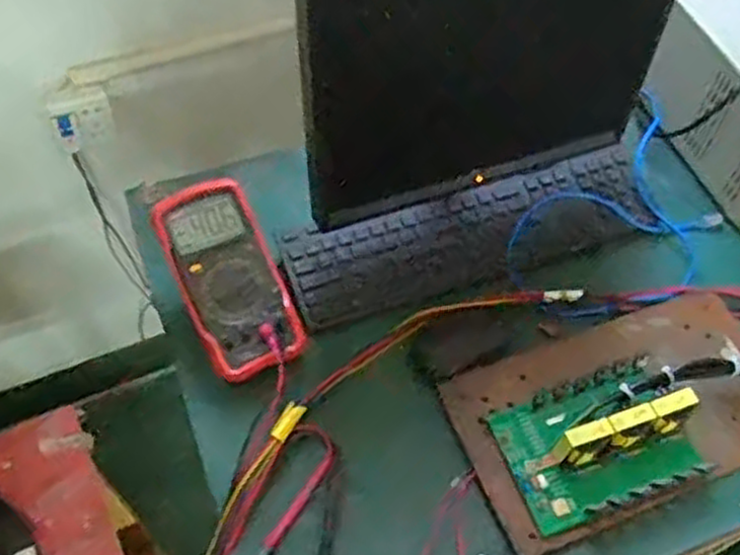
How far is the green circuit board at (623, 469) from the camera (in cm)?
73.7
